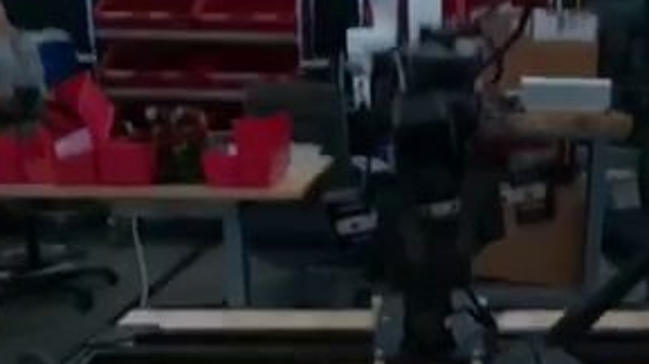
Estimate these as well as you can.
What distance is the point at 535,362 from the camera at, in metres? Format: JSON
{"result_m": 0.09}
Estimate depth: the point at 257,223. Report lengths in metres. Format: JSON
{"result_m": 2.91}
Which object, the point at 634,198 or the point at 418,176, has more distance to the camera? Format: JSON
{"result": "point at 634,198"}
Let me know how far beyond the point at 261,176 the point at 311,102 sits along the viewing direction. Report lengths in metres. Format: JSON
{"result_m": 0.66}
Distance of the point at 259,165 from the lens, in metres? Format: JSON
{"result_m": 2.29}
